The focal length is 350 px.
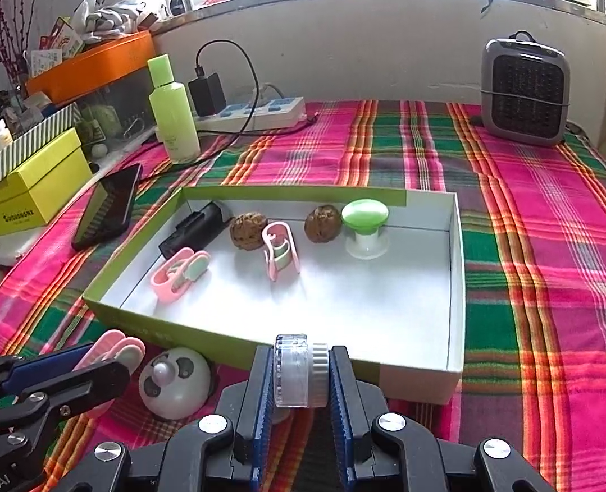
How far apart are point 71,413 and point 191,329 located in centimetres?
8.1

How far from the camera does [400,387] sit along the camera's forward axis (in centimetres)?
15.2

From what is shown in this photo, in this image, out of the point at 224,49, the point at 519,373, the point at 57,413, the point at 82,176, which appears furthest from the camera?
the point at 224,49

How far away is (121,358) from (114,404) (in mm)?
70

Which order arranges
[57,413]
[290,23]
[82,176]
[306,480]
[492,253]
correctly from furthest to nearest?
[290,23]
[82,176]
[492,253]
[306,480]
[57,413]

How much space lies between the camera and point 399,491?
2.27 inches

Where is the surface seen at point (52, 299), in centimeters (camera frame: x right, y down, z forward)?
(-24.8, 4.8, 27.4)

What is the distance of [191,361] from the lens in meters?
0.181

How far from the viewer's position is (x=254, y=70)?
2.074ft

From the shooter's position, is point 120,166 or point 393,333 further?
point 120,166

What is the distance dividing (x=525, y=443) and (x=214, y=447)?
154 millimetres

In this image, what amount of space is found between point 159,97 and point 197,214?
8.67 inches

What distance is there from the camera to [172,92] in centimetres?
39.6

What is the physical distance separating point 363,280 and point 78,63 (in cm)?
62.1

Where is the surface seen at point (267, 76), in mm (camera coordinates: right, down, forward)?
(-70, -344, 635)

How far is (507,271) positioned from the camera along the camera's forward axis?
21.4 centimetres

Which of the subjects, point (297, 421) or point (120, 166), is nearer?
point (297, 421)

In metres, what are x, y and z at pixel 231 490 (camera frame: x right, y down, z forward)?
(-0.016, 0.054, 0.061)

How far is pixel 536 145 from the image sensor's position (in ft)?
1.189

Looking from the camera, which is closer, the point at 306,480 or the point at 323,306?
the point at 306,480

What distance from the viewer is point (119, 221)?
1.117ft

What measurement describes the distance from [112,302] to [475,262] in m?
0.273

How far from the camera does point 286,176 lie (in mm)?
361
